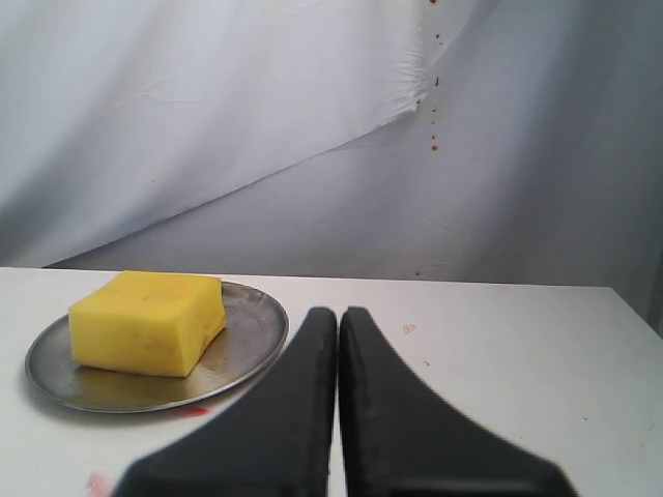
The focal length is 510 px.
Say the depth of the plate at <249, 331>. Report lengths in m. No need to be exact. 0.58 m.
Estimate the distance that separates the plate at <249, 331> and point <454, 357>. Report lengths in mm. 228 mm.
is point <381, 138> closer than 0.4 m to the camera No.
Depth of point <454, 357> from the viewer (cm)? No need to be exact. 54 cm.
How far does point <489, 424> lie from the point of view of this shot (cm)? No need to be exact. 44 cm.
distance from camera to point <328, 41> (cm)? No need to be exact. 80 cm.
